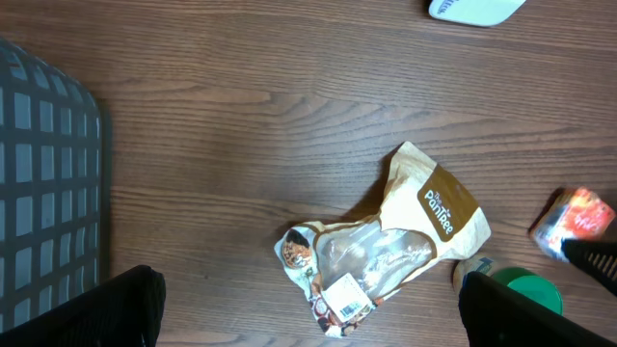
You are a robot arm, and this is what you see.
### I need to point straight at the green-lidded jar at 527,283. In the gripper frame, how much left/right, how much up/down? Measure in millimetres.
right 207 mm, down 151 mm

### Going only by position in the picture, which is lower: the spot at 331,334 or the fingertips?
the spot at 331,334

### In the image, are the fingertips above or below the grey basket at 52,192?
below

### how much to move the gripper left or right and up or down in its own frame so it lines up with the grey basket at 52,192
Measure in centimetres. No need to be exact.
left 20 cm, down 4 cm

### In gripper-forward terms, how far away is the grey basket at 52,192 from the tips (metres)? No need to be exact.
about 0.14 m

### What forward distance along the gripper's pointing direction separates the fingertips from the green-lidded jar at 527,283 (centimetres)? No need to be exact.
about 15 cm

